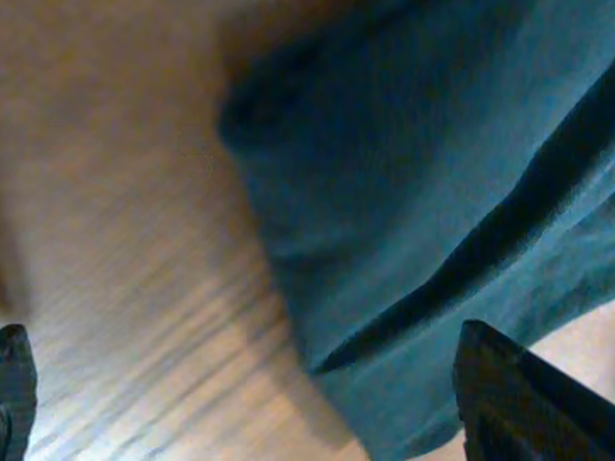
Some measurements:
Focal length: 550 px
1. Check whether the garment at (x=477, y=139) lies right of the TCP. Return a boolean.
True
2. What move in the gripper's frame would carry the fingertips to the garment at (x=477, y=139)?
Right by 1.9 inches, up by 1.0 inches and forward by 1.4 inches
